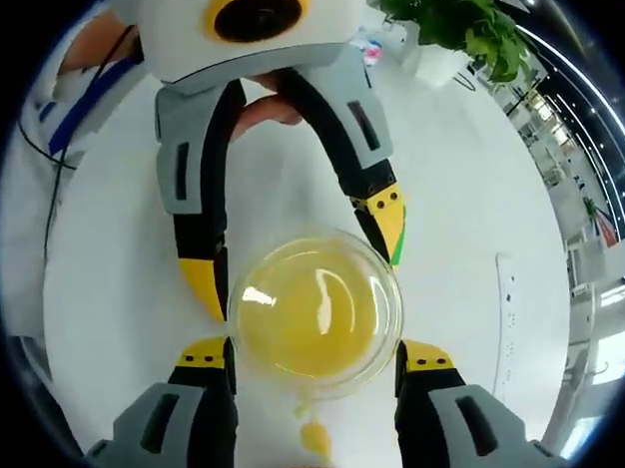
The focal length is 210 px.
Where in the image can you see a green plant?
[461, 28]

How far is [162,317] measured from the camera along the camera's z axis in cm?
11.4

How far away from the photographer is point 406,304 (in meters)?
0.152

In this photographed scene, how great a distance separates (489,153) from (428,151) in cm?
22.9

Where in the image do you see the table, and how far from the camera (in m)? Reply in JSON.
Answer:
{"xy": [461, 223], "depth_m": 0.199}

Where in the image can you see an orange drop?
(314, 435)

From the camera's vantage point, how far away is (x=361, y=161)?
3.85 inches

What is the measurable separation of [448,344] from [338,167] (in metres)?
0.180

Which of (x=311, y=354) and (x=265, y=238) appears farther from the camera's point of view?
(x=265, y=238)

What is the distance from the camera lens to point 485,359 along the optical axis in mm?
145

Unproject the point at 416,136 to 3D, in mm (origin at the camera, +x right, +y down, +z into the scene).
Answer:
(137, -132, 237)

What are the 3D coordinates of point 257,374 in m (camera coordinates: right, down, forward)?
(-0.037, 0.091, 0.112)

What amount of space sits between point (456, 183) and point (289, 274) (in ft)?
0.778

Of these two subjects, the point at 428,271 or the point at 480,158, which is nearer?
the point at 428,271

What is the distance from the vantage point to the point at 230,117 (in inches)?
3.36

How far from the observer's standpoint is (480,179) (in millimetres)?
246

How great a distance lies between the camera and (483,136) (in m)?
0.323

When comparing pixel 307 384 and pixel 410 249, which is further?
pixel 410 249

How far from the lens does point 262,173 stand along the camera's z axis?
0.169 m

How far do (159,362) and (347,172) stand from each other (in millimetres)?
178
